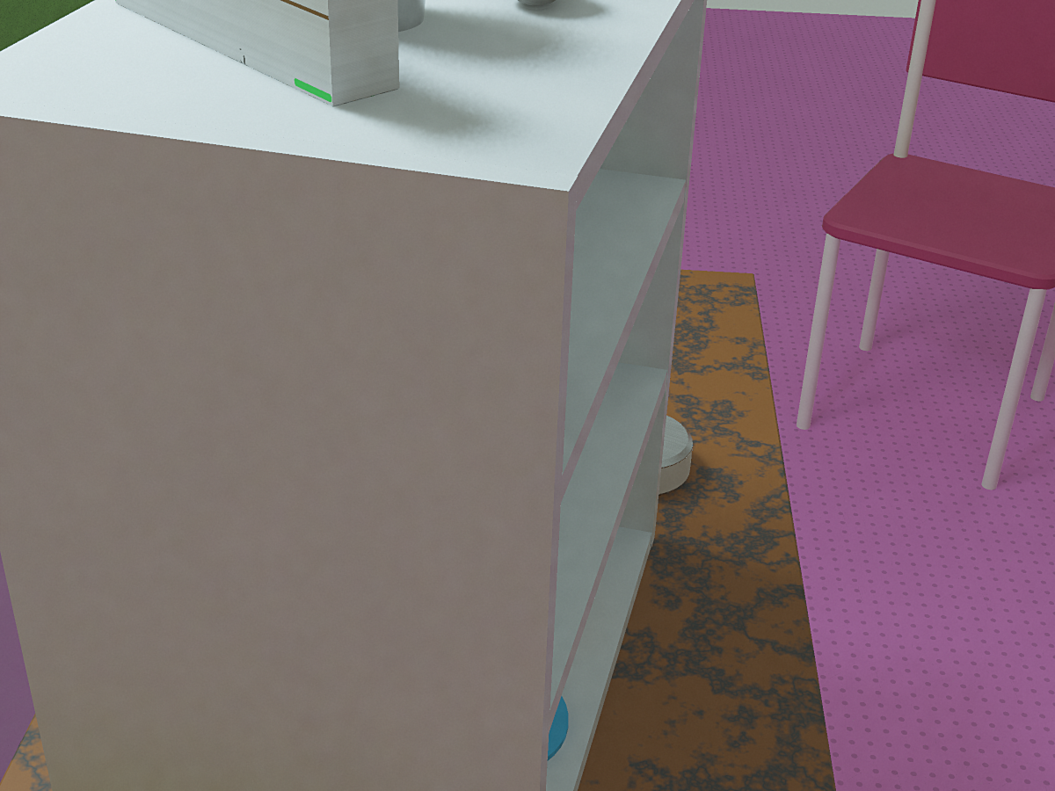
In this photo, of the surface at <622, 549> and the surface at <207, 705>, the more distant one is the surface at <622, 549>.
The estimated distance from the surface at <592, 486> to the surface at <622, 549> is 0.192 m.
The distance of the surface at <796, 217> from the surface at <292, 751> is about 3.155 m.
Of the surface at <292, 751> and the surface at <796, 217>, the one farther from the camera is the surface at <796, 217>.
